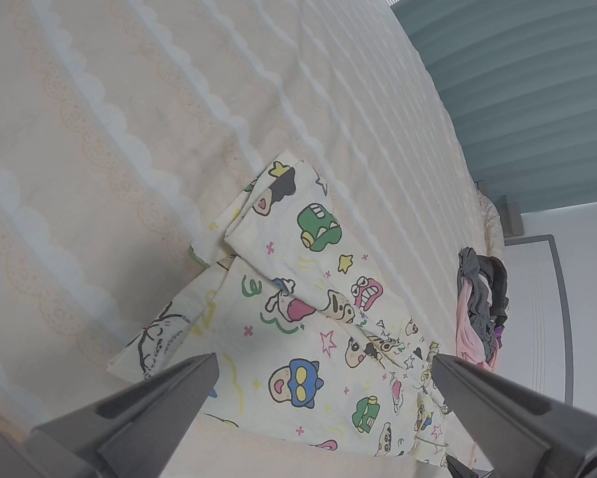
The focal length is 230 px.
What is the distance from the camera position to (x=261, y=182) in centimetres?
17.4

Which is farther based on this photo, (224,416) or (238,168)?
(238,168)

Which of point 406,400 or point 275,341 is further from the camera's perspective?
point 406,400

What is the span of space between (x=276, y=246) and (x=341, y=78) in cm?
29.7

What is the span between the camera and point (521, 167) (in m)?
1.162

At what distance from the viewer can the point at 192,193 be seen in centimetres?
15.3

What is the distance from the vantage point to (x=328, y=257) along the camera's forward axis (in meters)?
0.216

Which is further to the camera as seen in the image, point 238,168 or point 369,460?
point 369,460

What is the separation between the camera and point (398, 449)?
23.9 cm

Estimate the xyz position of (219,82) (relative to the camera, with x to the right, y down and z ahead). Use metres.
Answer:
(-0.070, -0.132, 0.176)

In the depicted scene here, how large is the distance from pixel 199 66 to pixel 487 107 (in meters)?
1.607

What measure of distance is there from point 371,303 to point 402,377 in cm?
12.7

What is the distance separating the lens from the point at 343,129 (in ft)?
0.941

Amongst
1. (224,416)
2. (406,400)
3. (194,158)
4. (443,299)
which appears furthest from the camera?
(443,299)

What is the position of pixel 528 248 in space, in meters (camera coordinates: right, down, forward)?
(1.522, 0.051, 1.125)

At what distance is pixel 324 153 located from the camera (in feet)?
0.826

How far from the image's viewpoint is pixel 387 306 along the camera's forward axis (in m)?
0.273

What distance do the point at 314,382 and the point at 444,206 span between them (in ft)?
1.917

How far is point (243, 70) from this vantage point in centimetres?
19.3

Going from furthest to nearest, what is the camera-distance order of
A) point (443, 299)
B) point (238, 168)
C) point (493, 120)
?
point (493, 120), point (443, 299), point (238, 168)

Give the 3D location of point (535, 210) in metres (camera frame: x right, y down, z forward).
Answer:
(1.814, -0.239, 1.270)

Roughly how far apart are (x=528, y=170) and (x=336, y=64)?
1.758 m

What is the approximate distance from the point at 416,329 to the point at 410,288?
6.7 cm
